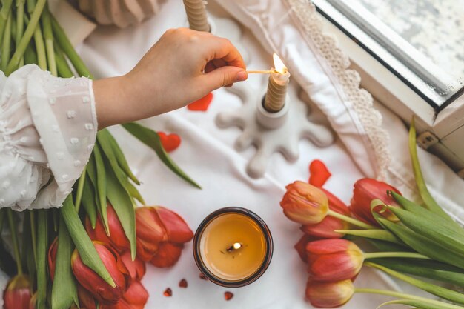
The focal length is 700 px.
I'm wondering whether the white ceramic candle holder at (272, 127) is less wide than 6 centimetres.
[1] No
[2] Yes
[1] No
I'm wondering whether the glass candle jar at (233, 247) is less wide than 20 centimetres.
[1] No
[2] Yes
[2] Yes
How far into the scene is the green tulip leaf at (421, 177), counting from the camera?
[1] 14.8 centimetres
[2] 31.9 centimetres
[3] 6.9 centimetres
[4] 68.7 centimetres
[4] 68.7 centimetres
